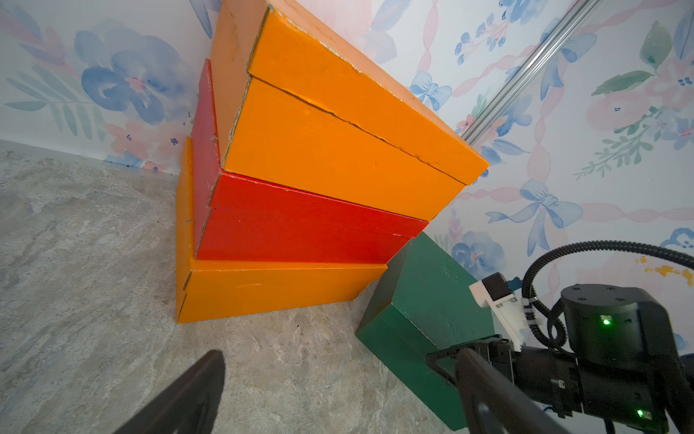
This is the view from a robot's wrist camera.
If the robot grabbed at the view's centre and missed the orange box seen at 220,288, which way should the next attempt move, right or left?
left
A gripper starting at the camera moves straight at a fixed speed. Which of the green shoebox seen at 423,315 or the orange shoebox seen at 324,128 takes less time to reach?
the orange shoebox
